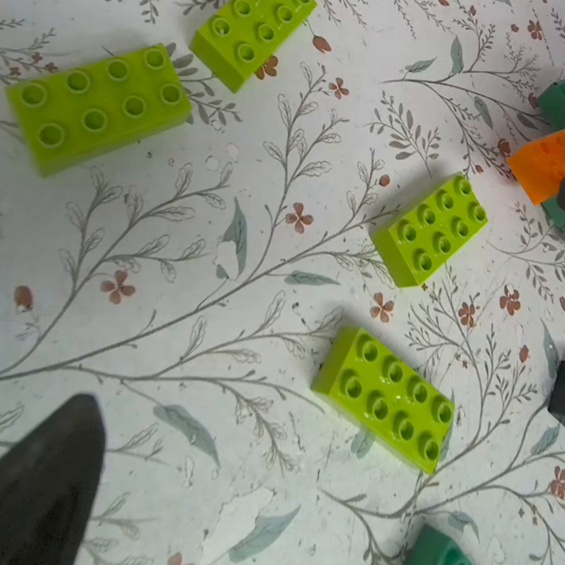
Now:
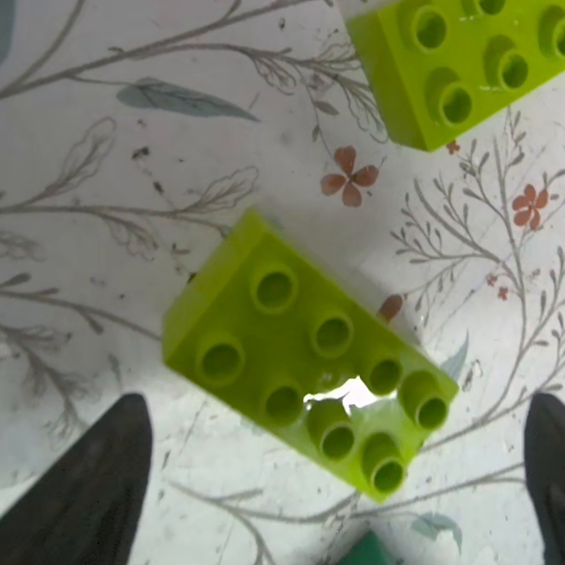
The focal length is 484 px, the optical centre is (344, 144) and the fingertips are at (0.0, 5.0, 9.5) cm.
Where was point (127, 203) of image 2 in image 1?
[291, 330]
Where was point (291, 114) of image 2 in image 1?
[353, 279]
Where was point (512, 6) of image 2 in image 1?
[438, 218]
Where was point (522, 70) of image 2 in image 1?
[448, 245]
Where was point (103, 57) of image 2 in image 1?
[278, 263]
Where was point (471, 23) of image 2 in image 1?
[424, 228]
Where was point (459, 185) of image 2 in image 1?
[431, 306]
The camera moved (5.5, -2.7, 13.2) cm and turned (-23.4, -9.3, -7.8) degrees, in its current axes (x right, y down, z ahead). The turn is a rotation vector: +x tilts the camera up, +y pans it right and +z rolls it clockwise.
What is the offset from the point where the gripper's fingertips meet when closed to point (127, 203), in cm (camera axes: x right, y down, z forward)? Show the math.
Match in image 1: (291, 330)
Lens distortion: small
Corrected for the turn = (291, 330) rotated by (23.4, 9.3, 7.8) degrees = (362, 121)
Shift in x = 362 - 127 = 235 px
Pixels from centre = 362 - 344 = 18 px
Depth = (focal length * move right - pixels from centre * move ahead) / shift = (484 * 5.5 - 18 * 13.2) / 235 = (2662 - 237.6) / 235 = 2424.4 / 235 = 10.3 cm
Right of the camera = (x - centre x) * depth / focal length = (127 - 344) * 10.3 / 484 = -4.6 cm
Down from the camera = (y - centre y) * depth / focal length = (203 - 144) * 10.3 / 484 = 1.3 cm
Offset = (right, down, depth) - fingertips = (-4.6, 1.3, 10.3) - (0.0, 5.0, 9.5) = (-4.6, -3.7, 0.8) cm
If I closed now, would that point be between the fingertips? no
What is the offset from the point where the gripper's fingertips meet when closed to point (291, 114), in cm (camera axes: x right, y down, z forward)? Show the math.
Match in image 1: (353, 279)
Lens distortion: small
Corrected for the turn = (353, 279) rotated by (23.4, 9.3, 7.8) degrees = (427, 84)
Shift in x = 427 - 291 = 136 px
Pixels from centre = 427 - 344 = 83 px
Depth = (focal length * move right - pixels from centre * move ahead) / shift = (484 * 5.5 - 83 * 13.2) / 136 = (2662 - 1095.6) / 136 = 1566.4 / 136 = 11.5 cm
Right of the camera = (x - centre x) * depth / focal length = (291 - 344) * 11.5 / 484 = -1.3 cm
Down from the camera = (y - centre y) * depth / focal length = (114 - 144) * 11.5 / 484 = -0.7 cm
Offset = (right, down, depth) - fingertips = (-1.3, -0.7, 11.5) - (0.0, 5.0, 9.5) = (-1.3, -5.7, 2.0) cm
If I closed now, would that point be between the fingertips? no
